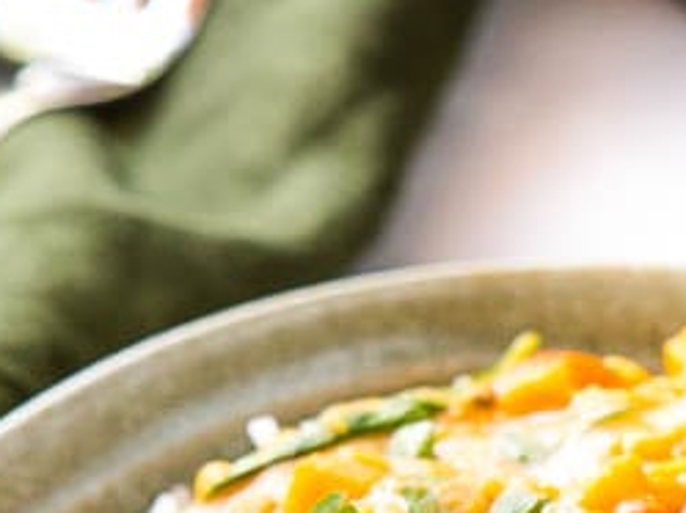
How far does the green herb garnish at x=323, y=437 lie from the point of view of this shot? (in cm)
Answer: 61.5 centimeters
Find the distance between the point at x=48, y=266 and the camera. (in cm)
Answer: 67.7 centimeters
how much deeper in the frame is the point at x=563, y=197 than the point at x=249, y=401
(in cm)
Answer: 10.0 centimeters
camera to the point at x=535, y=511 distance pls
(in cm)
Answer: 58.4 centimeters
